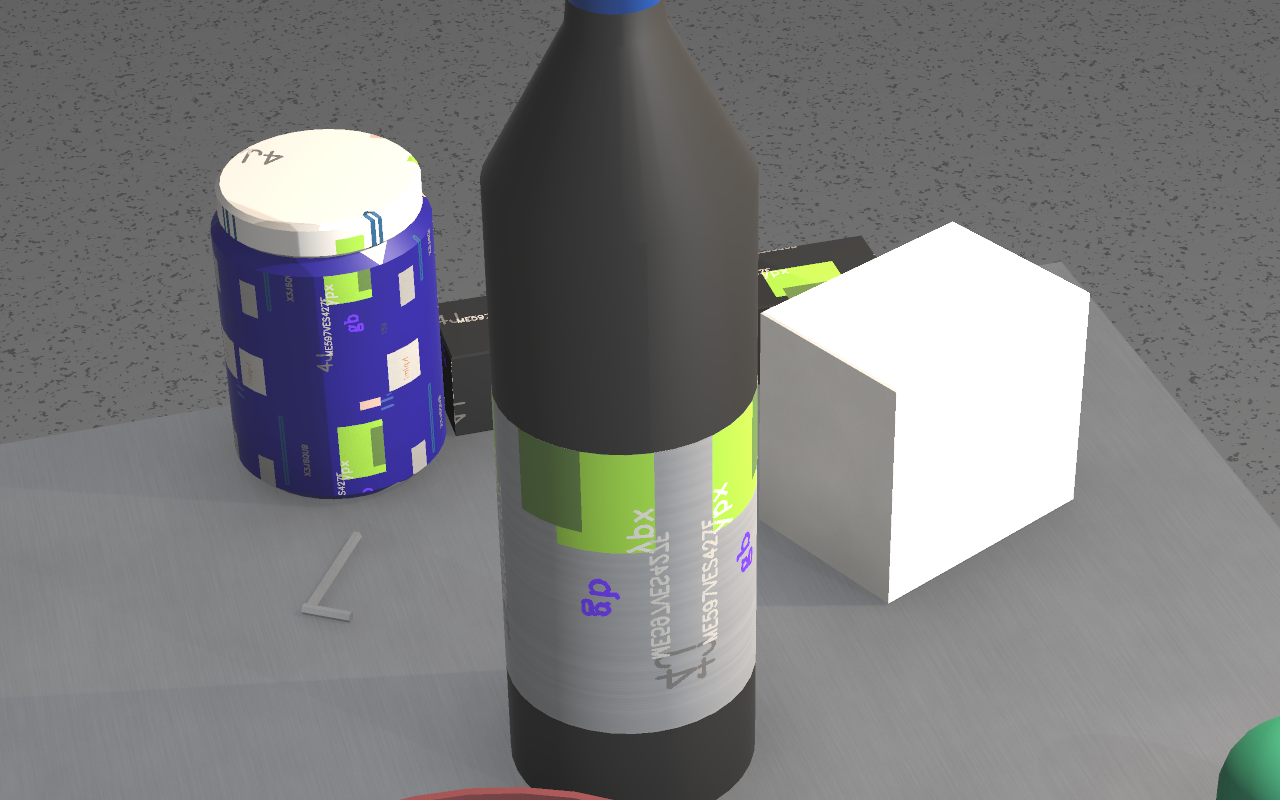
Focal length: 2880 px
distance from camera to the hex key seen at (325, 584): 1111 mm
camera-to-point at (661, 600) distance: 949 mm
the box seen at (920, 408) observed depth: 1060 mm
Euclidean distance the jar seen at (329, 312) to the point at (519, 75): 2146 mm
the box seen at (920, 408) / the hex key seen at (325, 584) distance: 240 mm
viewer distance to the jar seen at (329, 312): 1109 mm
the point at (640, 374) camera range: 898 mm
